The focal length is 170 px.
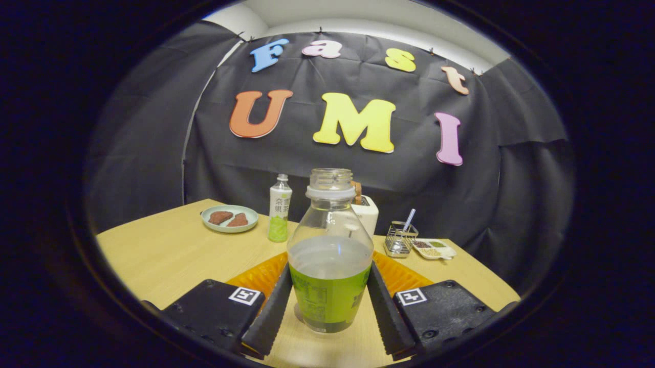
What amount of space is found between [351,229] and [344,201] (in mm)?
23

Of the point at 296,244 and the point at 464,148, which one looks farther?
the point at 464,148

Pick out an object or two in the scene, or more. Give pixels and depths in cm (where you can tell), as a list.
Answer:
- wooden table (164,255)
- wire holder (399,237)
- small dish (435,249): 46.1 cm
- orange ribbed mat (260,276): 9.3 cm
- white box (367,213): 38.8 cm
- uncapped juice bottle (330,250): 10.0 cm

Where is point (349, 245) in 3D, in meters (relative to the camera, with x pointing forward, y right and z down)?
(0.104, 0.011, 0.044)

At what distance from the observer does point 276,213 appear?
0.43m

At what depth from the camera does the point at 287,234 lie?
48.6cm

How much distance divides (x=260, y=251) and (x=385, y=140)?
659 mm

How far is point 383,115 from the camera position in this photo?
652mm

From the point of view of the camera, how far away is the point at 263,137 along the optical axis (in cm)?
65.5

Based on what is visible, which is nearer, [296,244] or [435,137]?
[296,244]

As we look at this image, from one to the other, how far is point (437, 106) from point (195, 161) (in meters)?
1.33

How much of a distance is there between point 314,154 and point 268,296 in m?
0.63

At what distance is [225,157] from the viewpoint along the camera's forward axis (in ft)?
2.15

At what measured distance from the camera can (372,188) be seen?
66.4cm

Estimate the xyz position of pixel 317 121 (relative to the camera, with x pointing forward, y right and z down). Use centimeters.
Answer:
(65.7, -6.5, -32.4)

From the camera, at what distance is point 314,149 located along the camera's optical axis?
662 millimetres

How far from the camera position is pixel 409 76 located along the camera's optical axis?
2.066 feet

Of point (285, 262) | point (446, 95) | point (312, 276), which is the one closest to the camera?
point (312, 276)
